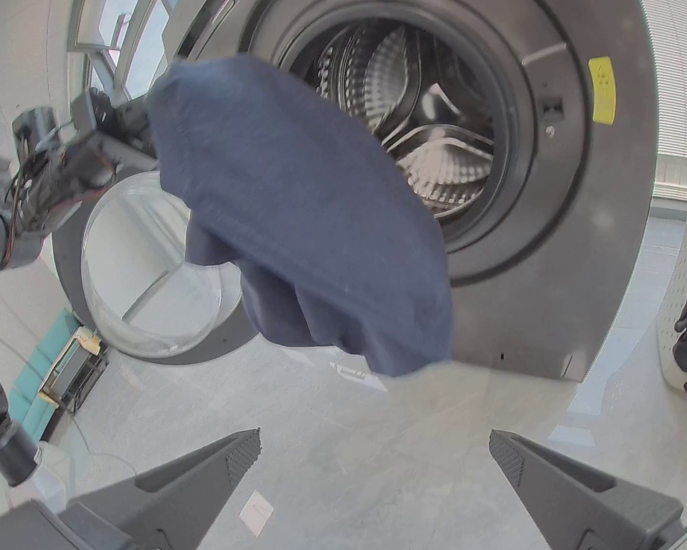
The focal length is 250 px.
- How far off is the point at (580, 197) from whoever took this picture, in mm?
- The point at (580, 197) sits about 173 millimeters away.
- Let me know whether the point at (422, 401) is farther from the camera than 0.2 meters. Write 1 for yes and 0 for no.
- 1
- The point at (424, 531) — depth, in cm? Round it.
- Looks like 26 centimeters.
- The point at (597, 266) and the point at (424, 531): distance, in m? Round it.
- ~0.47 meters
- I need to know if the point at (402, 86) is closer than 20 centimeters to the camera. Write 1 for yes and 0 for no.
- 0
